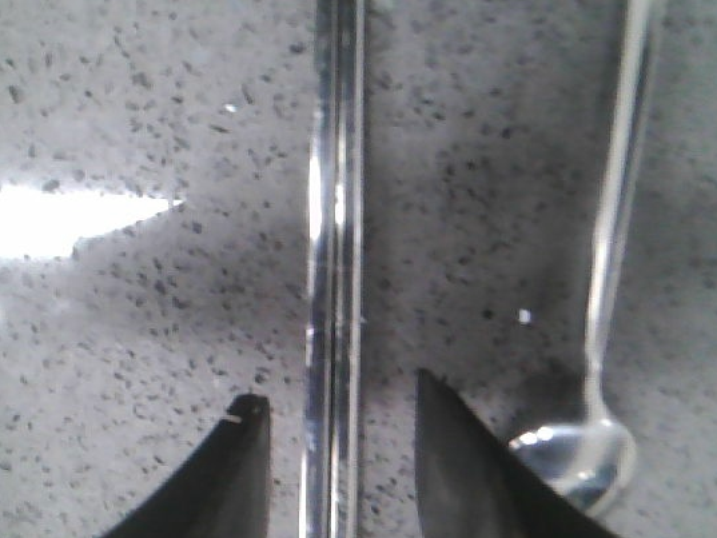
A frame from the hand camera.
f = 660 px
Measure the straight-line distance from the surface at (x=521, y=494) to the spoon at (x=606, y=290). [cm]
8.9 cm or so.
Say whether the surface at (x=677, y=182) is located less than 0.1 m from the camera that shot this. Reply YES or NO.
NO
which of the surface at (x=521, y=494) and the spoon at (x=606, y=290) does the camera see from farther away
Probably the spoon at (x=606, y=290).
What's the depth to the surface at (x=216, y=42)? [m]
Somewhere near 0.130 m.
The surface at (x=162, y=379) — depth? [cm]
I'd estimate 14.9 cm.
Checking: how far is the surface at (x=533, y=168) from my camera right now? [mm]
About 146 mm from the camera.
